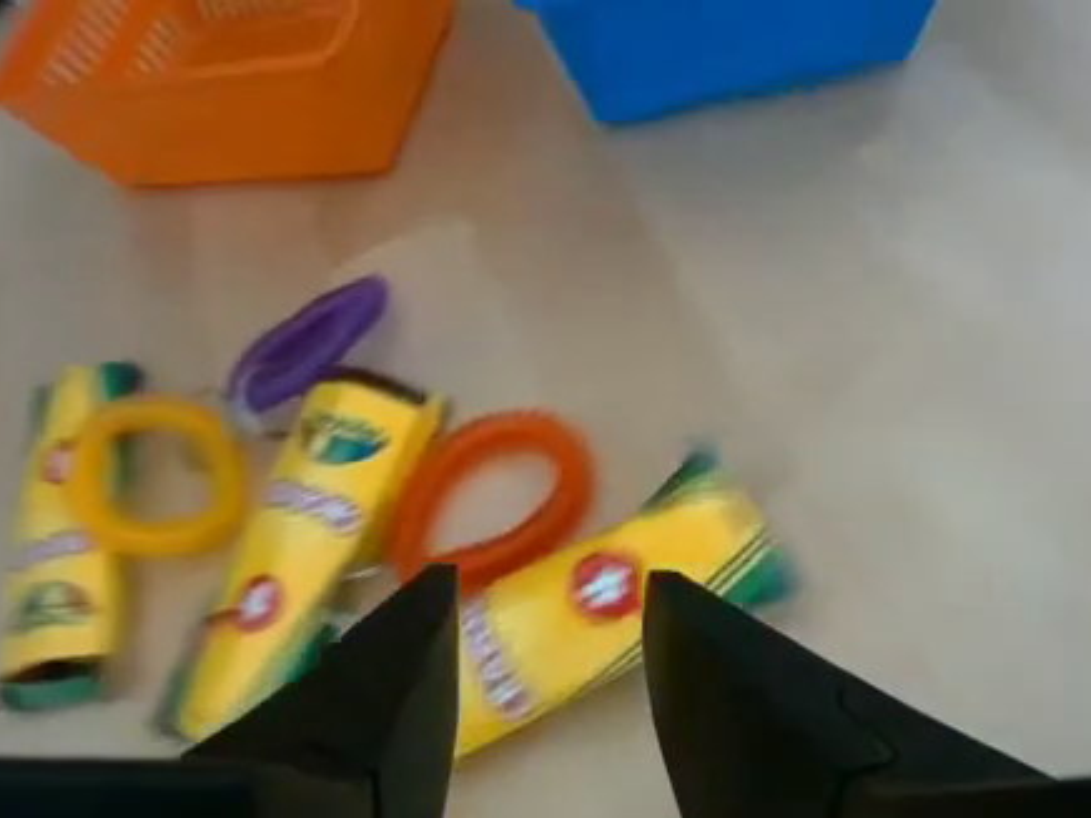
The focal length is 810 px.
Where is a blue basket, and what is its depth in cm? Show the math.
Pixel: (658, 53)
Endpoints: (563, 61), (899, 61)
Apparent span = 899 - 563 = 336 px
Actual span: about 9.4 cm
Distance = focal length * actual span / apparent span = 810 * 9.4 / 336 = 22.7 cm
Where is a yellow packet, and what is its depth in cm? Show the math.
Pixel: (553, 623)
Endpoints: (565, 549), (626, 670)
Apparent span = sqrt((626 - 565)^2 + (670 - 549)^2) = 136 px
Actual span: about 2.7 cm
Distance = focal length * actual span / apparent span = 810 * 2.7 / 136 = 16.1 cm
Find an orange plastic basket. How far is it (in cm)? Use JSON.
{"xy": [191, 91], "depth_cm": 26.0}
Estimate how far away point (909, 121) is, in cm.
22.3
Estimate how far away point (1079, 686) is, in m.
0.152
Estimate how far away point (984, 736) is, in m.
0.153
